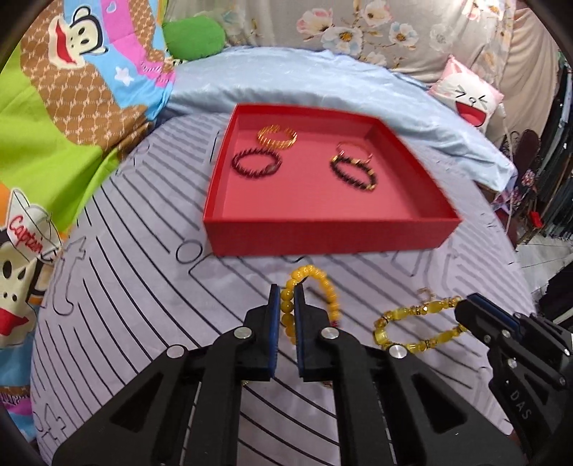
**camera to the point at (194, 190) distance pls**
23.7 centimeters.

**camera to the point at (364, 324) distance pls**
16.1 centimeters.

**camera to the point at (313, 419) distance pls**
11.3 centimeters.

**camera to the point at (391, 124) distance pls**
43.6 centimeters.

